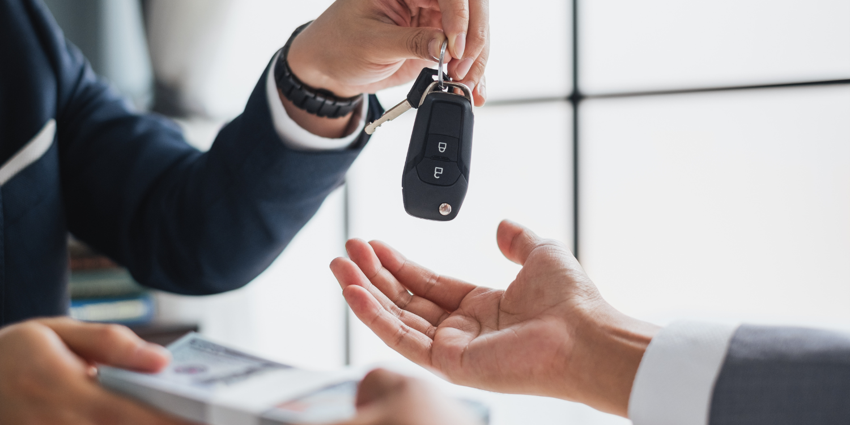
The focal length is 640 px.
The key ring @ (x=441, y=64) appears at a camera distance of 0.37 m.
The spot at pixel (x=781, y=336) lies at roughly 0.34 m from the camera.
Of the spot at pixel (x=27, y=291) and the spot at pixel (x=819, y=361), the camera is farther from the spot at pixel (x=27, y=291).
The spot at pixel (x=540, y=349) appears at a camera distance of 0.40 m.
The estimated distance from the key ring @ (x=441, y=64) to the spot at pixel (x=540, y=349) is 0.18 m.
The distance separating the spot at pixel (x=819, y=361) and the spot at pixel (x=27, y=291) is roughly 0.49 m.
